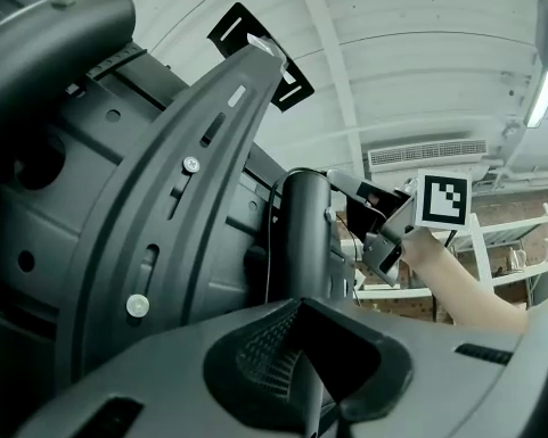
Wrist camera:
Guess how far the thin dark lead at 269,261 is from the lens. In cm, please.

Roughly 13.6 centimetres.

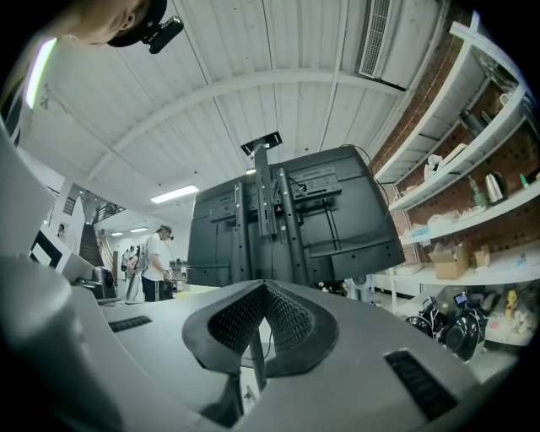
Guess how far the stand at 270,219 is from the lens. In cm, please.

Roughly 54.0 centimetres.

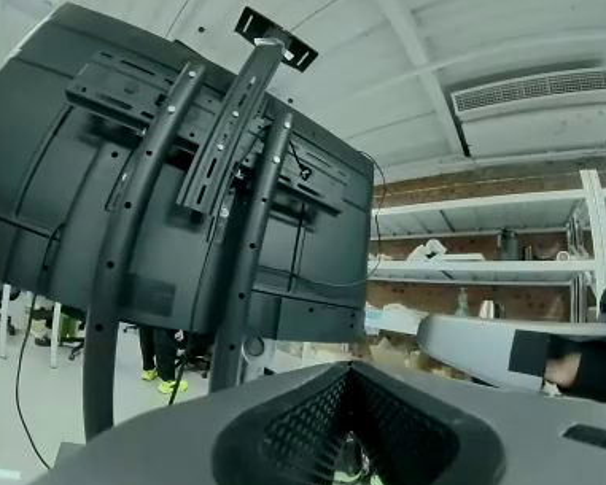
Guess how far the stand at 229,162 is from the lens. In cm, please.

Roughly 47.5 centimetres.

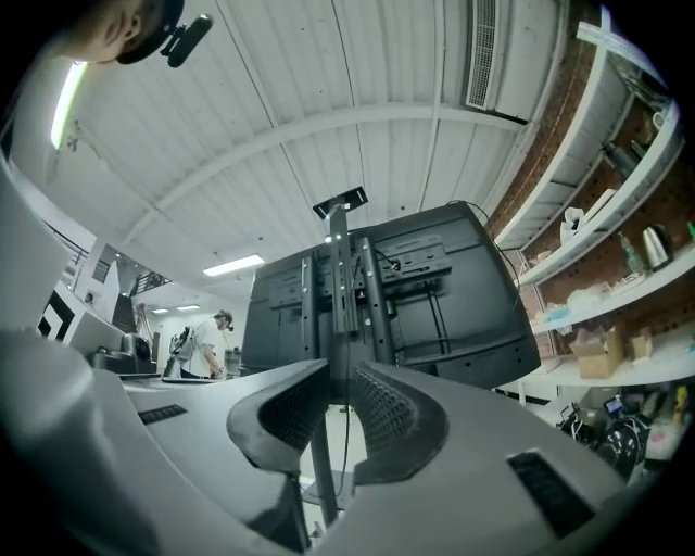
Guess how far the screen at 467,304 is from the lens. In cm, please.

Roughly 42.7 centimetres.

